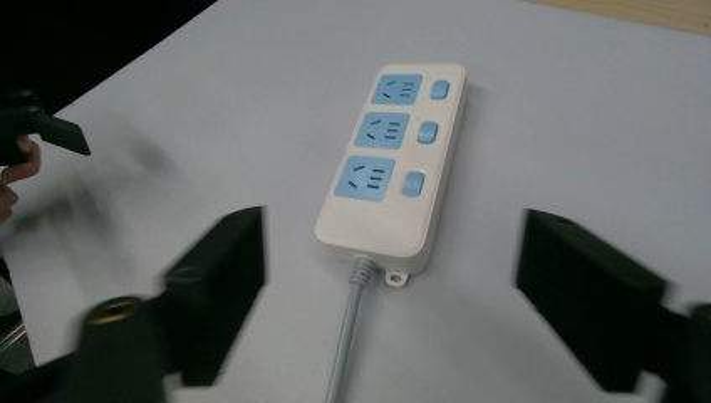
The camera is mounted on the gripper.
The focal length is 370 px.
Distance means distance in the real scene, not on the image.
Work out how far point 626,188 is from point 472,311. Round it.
Roughly 12 centimetres in a straight line.

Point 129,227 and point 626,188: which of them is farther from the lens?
Point 129,227 is further away.

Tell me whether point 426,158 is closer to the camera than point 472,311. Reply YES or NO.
NO

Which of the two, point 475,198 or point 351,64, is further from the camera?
Probably point 351,64.

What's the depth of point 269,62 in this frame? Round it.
The depth is 40 centimetres.

